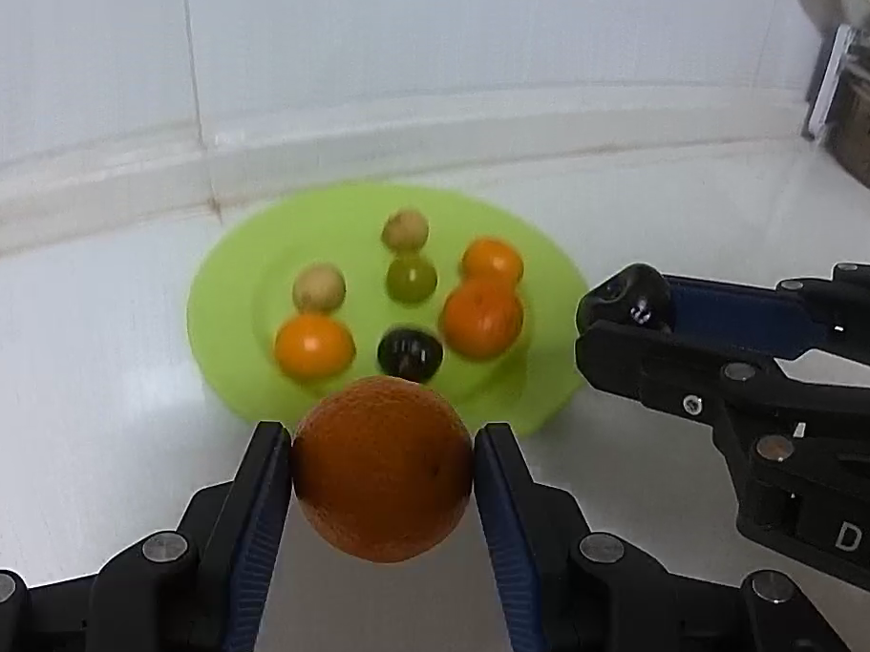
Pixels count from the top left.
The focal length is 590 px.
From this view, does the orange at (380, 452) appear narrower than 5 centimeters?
Yep.
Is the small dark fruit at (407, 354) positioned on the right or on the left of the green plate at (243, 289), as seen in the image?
Right.
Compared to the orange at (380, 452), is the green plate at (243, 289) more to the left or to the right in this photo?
Left.
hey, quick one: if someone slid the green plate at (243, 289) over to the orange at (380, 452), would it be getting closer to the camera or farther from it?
Closer.
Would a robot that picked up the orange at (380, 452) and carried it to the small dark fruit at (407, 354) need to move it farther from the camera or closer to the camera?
Farther.
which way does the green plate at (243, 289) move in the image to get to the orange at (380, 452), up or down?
Down.
